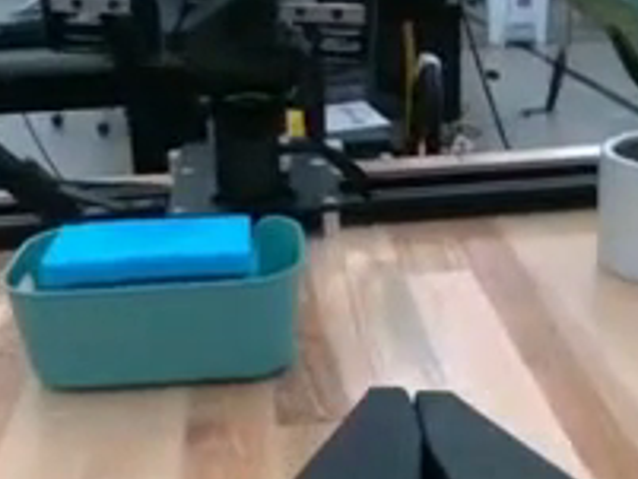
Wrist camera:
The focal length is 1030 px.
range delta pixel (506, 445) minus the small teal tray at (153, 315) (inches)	-17
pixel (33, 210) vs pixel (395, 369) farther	pixel (33, 210)
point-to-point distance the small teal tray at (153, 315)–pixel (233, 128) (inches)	10
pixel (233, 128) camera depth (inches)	29
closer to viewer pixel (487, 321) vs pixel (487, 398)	pixel (487, 398)
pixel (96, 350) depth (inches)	21
